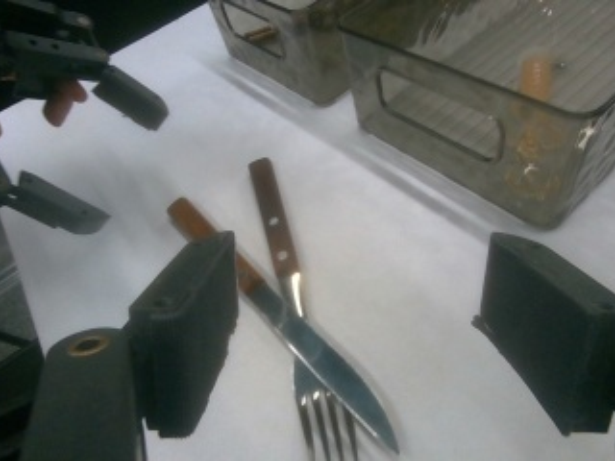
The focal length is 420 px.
What's the distance to the surface at [537, 340] from the camera position?
~78 mm
What's the distance to the surface at [564, 210] from the camera position?
~204 mm
What's the distance to the surface at [183, 148] from the camera position?
~335 mm
What's the distance to the surface at [93, 162] from the camera position?
~353 mm
What's the distance to the surface at [62, 279] from the camera position?
~279 mm
